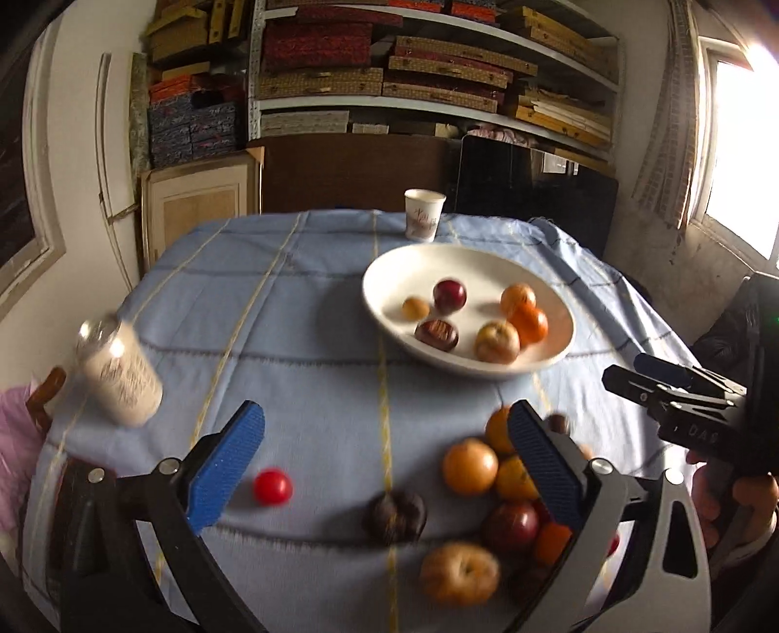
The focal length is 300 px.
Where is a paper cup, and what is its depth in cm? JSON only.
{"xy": [423, 205], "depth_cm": 48.0}
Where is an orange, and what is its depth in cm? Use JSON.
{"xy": [515, 484], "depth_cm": 16.4}
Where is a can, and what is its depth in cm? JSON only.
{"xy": [134, 383], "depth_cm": 17.7}
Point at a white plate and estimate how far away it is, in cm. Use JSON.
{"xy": [407, 271], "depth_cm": 39.9}
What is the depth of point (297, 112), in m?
1.05
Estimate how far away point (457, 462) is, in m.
0.18
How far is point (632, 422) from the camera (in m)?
0.23
